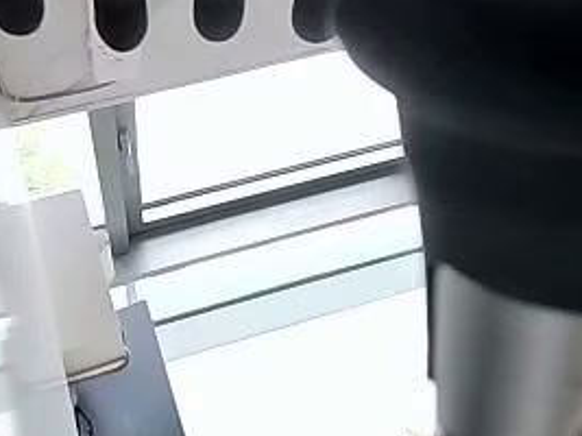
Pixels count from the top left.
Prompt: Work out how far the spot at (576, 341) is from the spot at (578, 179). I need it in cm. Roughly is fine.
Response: Approx. 2 cm.

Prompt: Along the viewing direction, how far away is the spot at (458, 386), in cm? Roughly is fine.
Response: Approx. 8 cm.

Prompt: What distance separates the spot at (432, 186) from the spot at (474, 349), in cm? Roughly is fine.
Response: Approx. 2 cm.

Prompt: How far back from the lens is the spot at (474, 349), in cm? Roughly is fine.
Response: Approx. 8 cm.

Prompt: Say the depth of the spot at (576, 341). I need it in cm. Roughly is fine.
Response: Approx. 7 cm.

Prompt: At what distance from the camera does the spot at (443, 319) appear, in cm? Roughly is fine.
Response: Approx. 8 cm.

